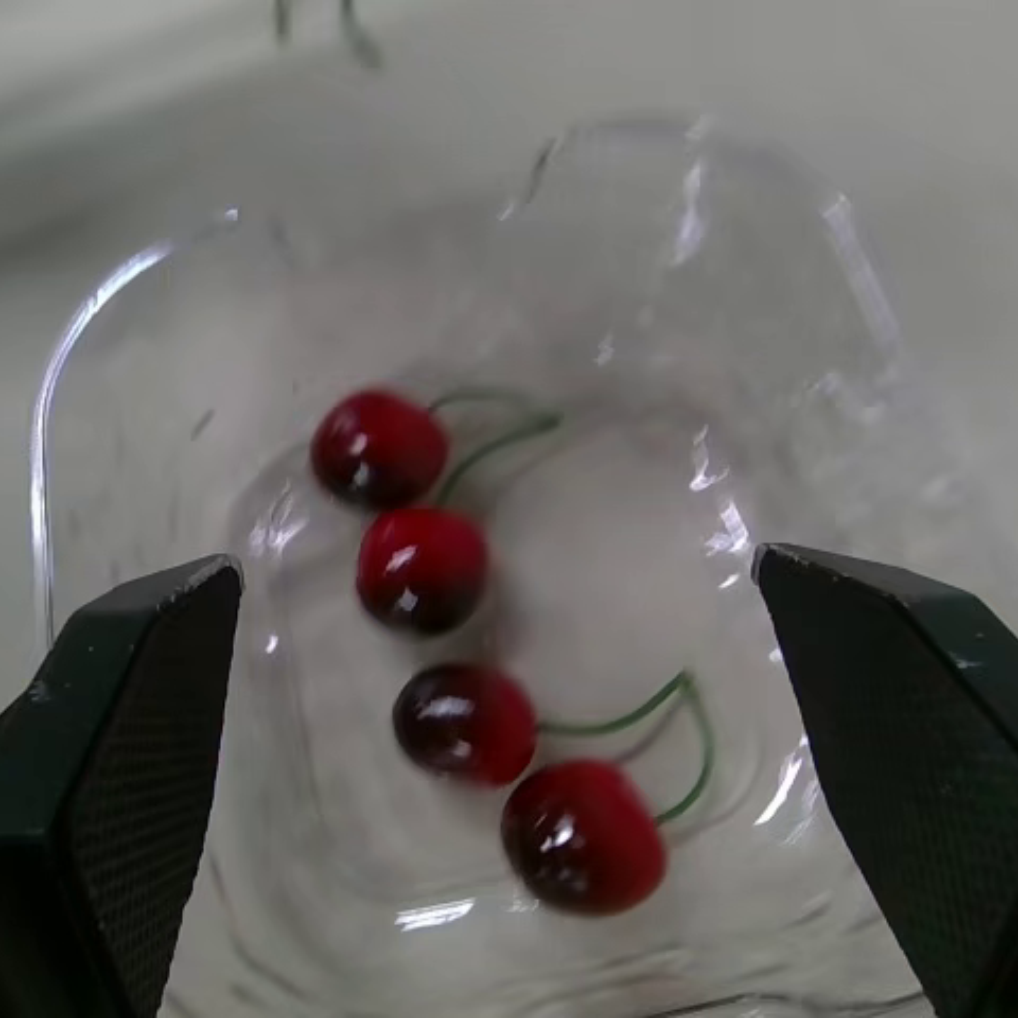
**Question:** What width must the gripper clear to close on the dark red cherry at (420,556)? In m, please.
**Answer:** 0.027 metres

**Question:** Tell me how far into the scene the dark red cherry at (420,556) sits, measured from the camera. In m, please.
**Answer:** 0.179 metres

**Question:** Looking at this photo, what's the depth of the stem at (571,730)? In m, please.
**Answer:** 0.191 metres

